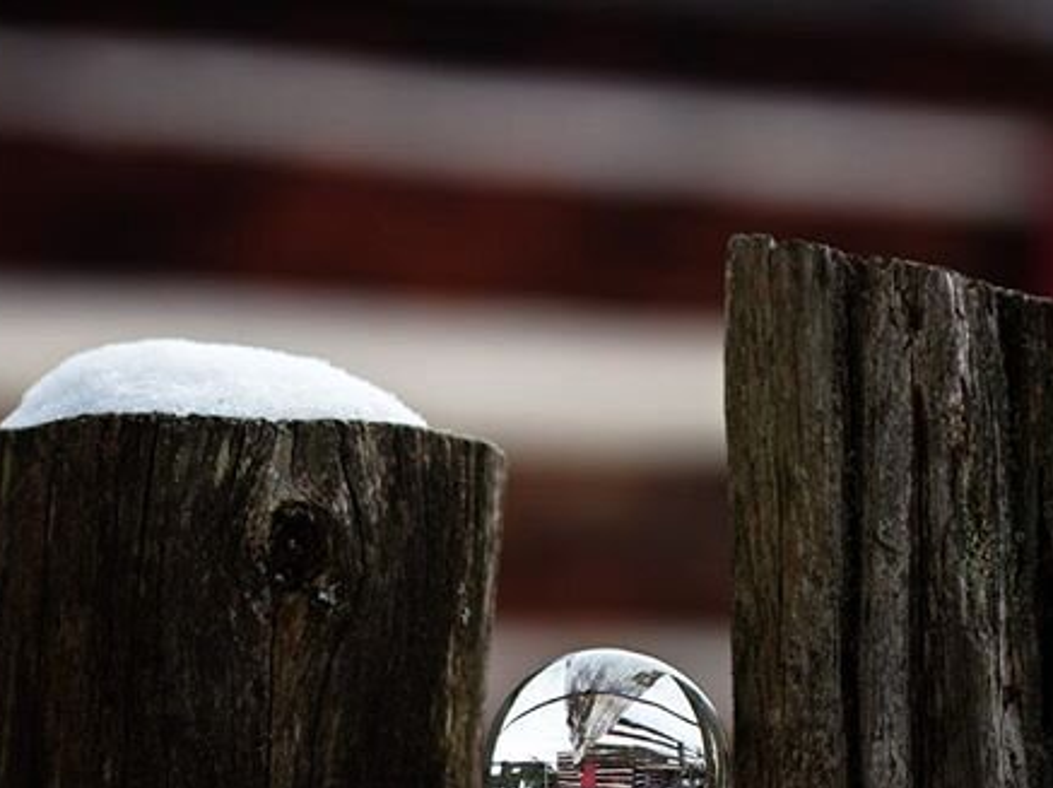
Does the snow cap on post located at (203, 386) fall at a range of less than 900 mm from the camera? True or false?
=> false
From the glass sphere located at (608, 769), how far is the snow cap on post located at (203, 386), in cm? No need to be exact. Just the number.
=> 18
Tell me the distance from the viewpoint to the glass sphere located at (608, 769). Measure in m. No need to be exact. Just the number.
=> 1.09
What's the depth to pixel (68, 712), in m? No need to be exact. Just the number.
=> 1.07
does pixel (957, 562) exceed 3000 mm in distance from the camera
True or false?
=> false
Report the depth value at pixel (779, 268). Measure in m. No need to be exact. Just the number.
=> 1.06
